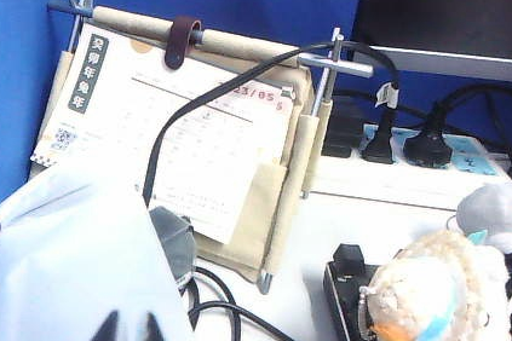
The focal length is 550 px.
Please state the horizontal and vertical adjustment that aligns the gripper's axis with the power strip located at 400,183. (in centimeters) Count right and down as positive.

(+18.9, +21.1)

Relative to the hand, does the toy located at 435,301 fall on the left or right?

right

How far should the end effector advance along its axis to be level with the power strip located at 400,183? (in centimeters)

31.5

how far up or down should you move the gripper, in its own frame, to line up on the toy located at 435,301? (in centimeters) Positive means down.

+11.7

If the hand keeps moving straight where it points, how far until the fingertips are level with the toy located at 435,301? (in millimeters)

107

